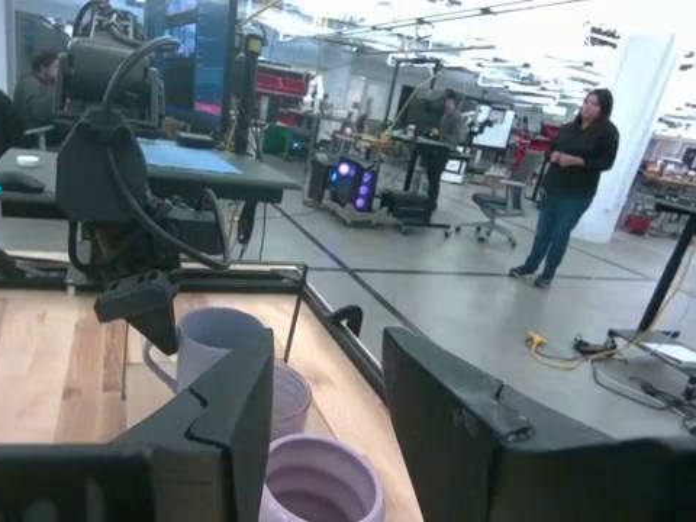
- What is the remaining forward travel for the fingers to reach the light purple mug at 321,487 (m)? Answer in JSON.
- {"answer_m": 0.153}
